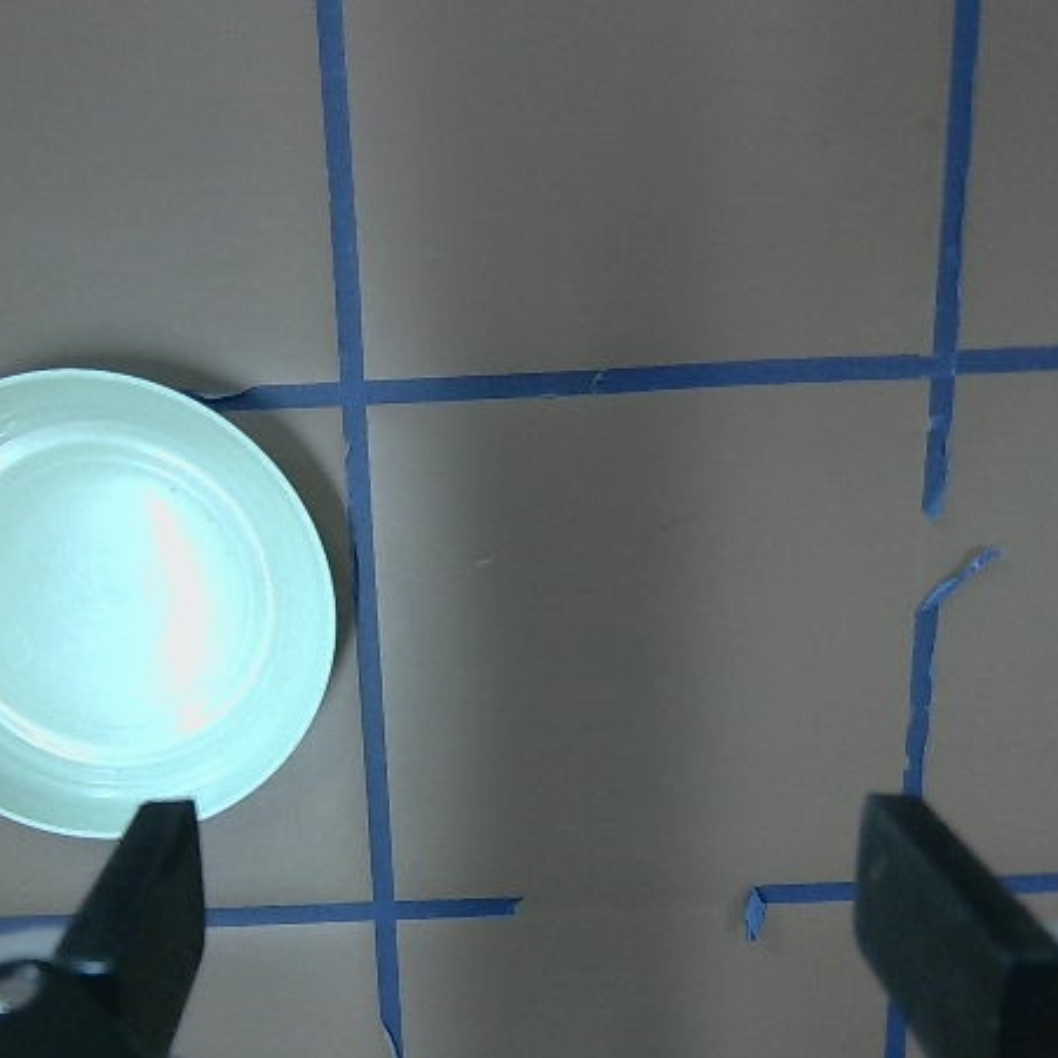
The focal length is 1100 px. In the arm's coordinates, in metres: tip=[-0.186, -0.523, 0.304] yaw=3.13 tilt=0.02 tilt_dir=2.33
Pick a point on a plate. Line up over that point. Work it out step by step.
Plate: at (92, 604)
Where the gripper would land: (482, 494)
Offset right in the picture ≈ -0.165 m
Offset up in the picture ≈ -0.043 m
Picture right, in the arm's axes = (cos(yaw), sin(yaw)) = (cos(3.13), sin(3.13)) = (-1.000, 0.012)
Picture up, in the arm's axes = (-sin(yaw), cos(yaw)) = (-0.012, -1.000)
Move = offset right * picture right + offset up * picture up = -0.165 * (-1.000, 0.012) + (-0.043) * (-0.012, -1.000) = (0.166, 0.041) m
Goal = tip + move = (-0.186, -0.523) + (0.166, 0.041) = (-0.020, -0.482) m
Distance to move = sqrt(0.166^2 + 0.041^2) = 0.171 m
Lined up already (within 0.02 m)? 0.171 >= 0.02, so no
